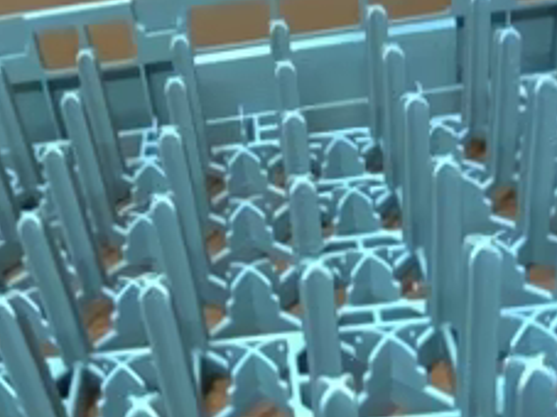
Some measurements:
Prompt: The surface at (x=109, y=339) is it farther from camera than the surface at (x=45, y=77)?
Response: no

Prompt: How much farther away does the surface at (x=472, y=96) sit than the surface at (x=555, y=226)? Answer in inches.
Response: Around 3.2 in, I think.

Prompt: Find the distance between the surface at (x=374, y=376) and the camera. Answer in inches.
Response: Estimated at 12.4 in.

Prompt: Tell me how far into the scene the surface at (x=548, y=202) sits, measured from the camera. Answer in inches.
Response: Roughly 14.8 in from the viewpoint.

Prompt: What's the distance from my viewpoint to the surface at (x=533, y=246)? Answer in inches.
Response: Looks like 15.3 in.

